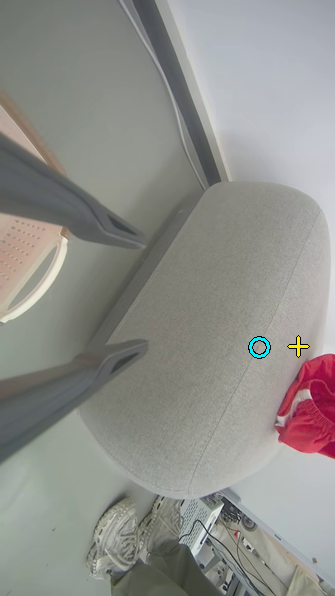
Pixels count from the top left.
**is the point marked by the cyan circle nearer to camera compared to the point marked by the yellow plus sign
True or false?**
True.

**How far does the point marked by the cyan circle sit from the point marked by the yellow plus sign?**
11.1 centimeters.

